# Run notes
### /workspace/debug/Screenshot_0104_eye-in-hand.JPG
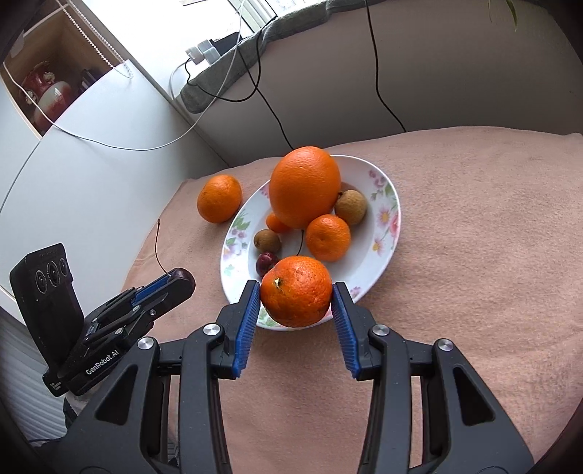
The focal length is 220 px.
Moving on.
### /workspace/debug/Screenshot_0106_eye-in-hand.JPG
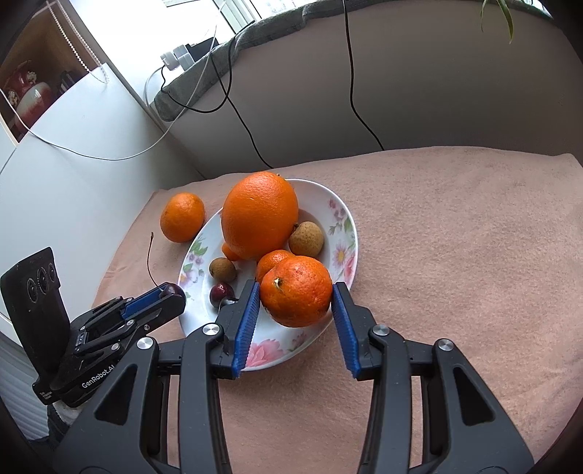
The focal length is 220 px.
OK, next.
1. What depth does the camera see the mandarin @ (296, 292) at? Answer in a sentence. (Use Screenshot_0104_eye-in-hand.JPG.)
The depth of the mandarin @ (296, 292) is 104 millimeters.
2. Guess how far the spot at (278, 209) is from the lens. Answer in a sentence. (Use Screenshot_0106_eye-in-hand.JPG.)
The camera is separated from the spot at (278, 209) by 170 millimeters.
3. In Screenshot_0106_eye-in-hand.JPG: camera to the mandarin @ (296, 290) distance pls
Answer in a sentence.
In camera coordinates, the mandarin @ (296, 290) has a depth of 104 millimeters.
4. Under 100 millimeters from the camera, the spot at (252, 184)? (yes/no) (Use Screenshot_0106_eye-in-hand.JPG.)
no
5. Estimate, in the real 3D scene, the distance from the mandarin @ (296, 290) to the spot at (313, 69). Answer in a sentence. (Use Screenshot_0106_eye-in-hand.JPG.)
distance from the mandarin @ (296, 290) to the spot at (313, 69) is roughly 324 millimeters
